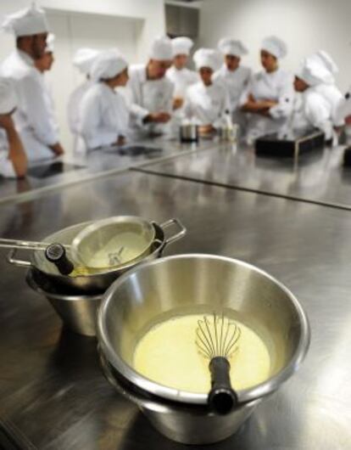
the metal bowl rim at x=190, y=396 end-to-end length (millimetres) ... 284
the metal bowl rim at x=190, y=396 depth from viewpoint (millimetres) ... 754
